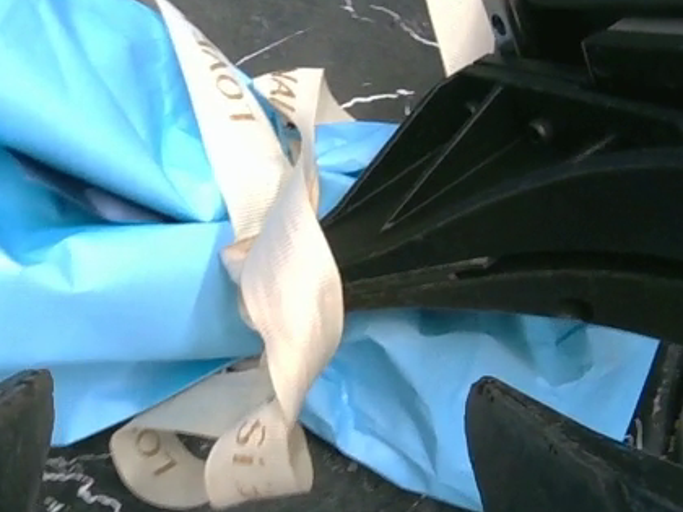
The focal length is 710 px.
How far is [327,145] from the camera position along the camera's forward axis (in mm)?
232

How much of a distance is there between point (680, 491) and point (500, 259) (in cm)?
8.4

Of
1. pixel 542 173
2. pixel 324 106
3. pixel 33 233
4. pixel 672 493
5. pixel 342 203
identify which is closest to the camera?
pixel 672 493

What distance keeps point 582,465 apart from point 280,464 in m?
0.088

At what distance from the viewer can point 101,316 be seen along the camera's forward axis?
0.165 meters

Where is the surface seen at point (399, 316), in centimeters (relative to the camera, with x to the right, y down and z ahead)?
(1.6, 1.7, 20.1)

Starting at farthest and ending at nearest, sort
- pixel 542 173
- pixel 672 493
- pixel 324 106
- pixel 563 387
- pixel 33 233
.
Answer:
pixel 324 106, pixel 563 387, pixel 33 233, pixel 542 173, pixel 672 493

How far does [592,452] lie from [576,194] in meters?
0.057

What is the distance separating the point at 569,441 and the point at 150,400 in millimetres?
141

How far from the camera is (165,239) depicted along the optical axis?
17.6 cm

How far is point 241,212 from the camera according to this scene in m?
0.188

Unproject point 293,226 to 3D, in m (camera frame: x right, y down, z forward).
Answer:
(-0.012, -0.007, 0.166)

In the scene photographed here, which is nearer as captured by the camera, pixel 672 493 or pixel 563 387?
pixel 672 493

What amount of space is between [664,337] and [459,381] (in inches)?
2.81

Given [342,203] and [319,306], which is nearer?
[319,306]

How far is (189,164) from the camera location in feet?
0.616

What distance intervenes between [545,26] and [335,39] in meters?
0.116

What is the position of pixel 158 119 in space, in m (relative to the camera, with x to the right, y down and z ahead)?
(-0.051, -0.037, 0.192)

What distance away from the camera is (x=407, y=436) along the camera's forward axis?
0.223m

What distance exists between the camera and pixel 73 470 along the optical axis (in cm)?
23.3

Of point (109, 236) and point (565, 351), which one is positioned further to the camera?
point (565, 351)

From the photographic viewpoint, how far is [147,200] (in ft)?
0.590

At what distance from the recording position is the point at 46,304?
156mm
